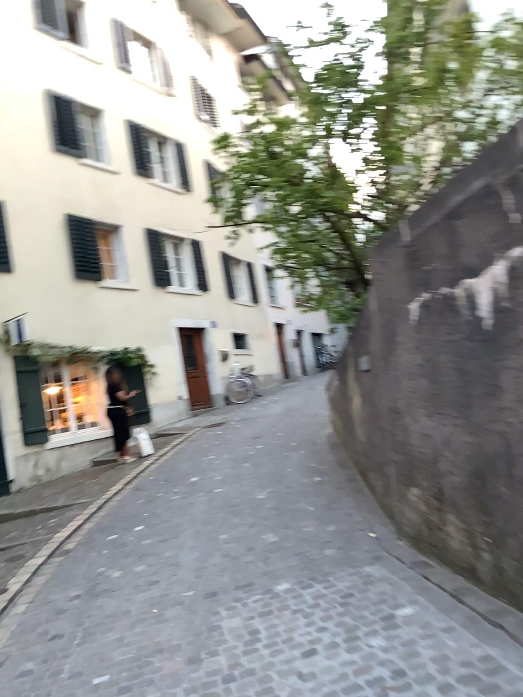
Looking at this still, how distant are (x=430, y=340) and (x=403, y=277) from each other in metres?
0.55

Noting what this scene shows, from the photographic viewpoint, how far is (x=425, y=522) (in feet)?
12.2

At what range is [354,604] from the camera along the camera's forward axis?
328 centimetres

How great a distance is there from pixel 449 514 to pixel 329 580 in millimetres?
881

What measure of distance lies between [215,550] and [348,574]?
141 centimetres

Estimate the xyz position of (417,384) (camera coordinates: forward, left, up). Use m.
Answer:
(3.82, -1.03, -0.28)

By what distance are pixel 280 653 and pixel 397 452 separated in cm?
176

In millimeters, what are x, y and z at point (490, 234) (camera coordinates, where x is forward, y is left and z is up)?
(2895, -1148, 533)

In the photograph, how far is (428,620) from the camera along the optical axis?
2.93 meters

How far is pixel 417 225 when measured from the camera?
12.3 ft

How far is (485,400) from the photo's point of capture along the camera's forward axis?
3.02 metres

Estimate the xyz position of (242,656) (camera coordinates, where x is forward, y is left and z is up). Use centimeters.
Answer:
(294, 9, -160)

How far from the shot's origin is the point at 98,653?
328 centimetres

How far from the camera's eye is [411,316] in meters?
3.87

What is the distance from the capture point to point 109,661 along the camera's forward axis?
315 centimetres

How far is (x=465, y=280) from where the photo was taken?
3.15 m
